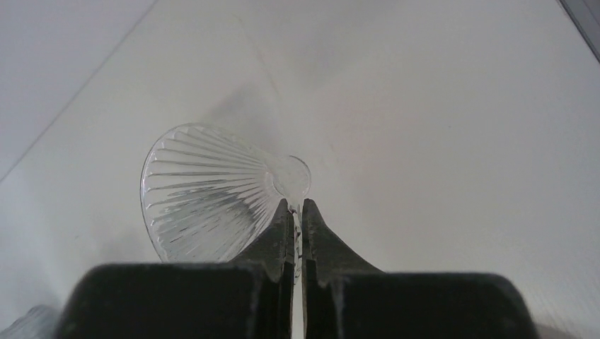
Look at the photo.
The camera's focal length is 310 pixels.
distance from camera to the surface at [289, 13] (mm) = 299
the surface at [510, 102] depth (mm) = 233
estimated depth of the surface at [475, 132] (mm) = 245
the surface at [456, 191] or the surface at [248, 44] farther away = surface at [248, 44]
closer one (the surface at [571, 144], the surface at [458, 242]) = surface at [571, 144]
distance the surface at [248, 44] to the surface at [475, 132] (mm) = 235
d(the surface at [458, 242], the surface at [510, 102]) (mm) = 120
